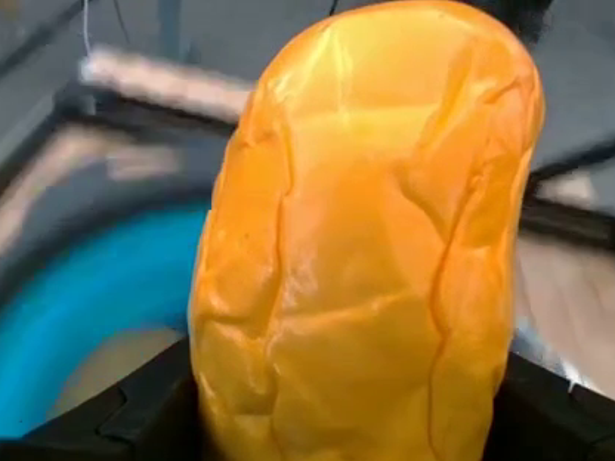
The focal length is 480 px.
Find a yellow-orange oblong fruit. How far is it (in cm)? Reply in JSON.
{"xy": [352, 293], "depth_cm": 6.6}
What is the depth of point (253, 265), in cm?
7.0
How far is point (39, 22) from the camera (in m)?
2.435
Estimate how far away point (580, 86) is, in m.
3.126
